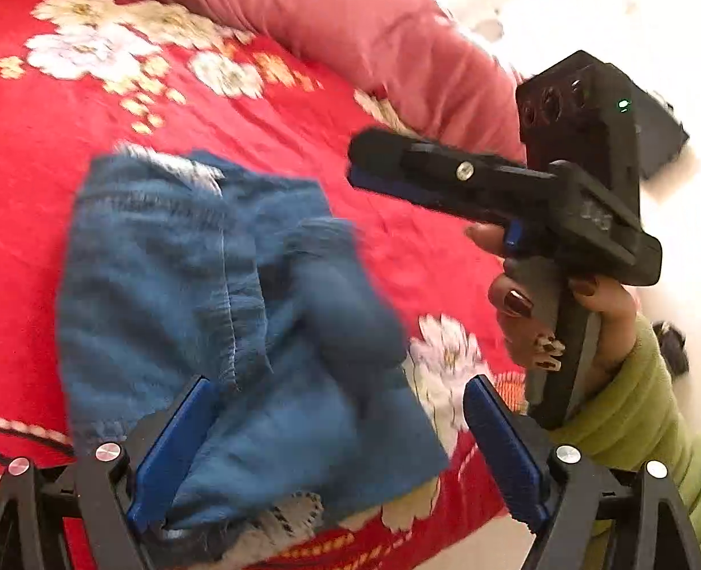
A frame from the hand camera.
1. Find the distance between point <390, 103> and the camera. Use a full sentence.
The camera is separated from point <390, 103> by 65.8 cm.
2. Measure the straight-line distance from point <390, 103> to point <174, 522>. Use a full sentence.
From point <390, 103> to point <174, 522> it is 74.2 cm.
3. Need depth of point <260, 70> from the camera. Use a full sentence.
Looking through the camera, point <260, 70> is about 41.6 cm away.
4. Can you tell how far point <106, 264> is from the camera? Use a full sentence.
Along the camera's viewing axis, point <106, 264> is 11.1 cm out.
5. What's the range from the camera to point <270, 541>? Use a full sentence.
The distance from the camera to point <270, 541> is 10.5 cm.
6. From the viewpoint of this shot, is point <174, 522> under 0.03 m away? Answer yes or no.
no
